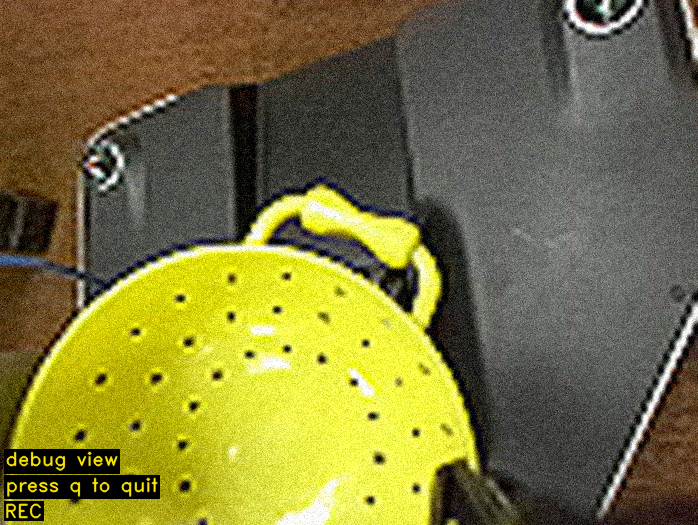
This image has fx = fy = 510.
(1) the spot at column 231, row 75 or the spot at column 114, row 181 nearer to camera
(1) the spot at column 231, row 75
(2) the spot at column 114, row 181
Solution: (2) the spot at column 114, row 181
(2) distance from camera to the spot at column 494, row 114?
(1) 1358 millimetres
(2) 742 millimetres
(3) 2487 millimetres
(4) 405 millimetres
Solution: (4) 405 millimetres
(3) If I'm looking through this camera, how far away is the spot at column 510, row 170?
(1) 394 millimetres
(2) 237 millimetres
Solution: (1) 394 millimetres
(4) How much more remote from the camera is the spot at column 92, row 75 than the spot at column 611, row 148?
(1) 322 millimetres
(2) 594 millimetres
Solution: (2) 594 millimetres
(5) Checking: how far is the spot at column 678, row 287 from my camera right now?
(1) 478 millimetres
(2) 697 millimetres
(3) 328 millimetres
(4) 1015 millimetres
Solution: (3) 328 millimetres
